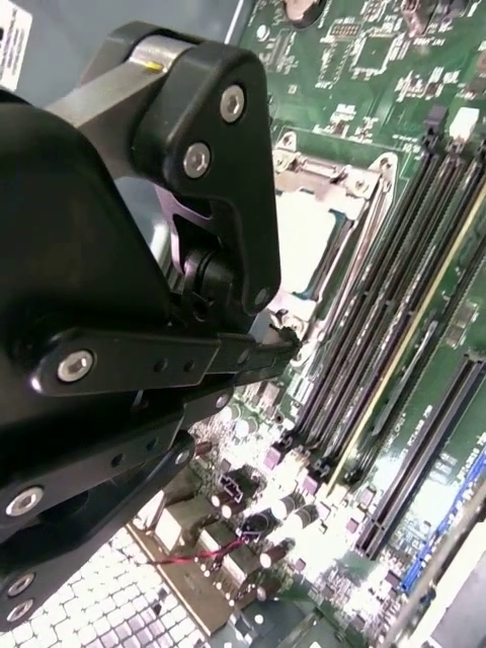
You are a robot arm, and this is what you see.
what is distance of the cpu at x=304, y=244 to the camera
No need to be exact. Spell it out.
One hundred eighty-seven millimetres
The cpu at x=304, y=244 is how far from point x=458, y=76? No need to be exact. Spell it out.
Ninety millimetres
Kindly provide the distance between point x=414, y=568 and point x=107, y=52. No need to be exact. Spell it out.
One hundred eighty-eight millimetres
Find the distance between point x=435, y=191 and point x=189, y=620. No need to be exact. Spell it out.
Two hundred eight millimetres
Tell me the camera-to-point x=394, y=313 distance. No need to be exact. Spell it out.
One hundred sixty-five millimetres
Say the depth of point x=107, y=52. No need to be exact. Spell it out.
Eighty-two millimetres
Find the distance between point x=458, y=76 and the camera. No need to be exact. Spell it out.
One hundred fifty-nine millimetres
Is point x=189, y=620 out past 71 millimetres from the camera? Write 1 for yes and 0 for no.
1
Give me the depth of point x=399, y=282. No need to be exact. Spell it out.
One hundred sixty-four millimetres
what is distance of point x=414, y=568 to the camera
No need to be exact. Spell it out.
One hundred fifty millimetres
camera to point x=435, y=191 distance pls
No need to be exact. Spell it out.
One hundred fifty-eight millimetres
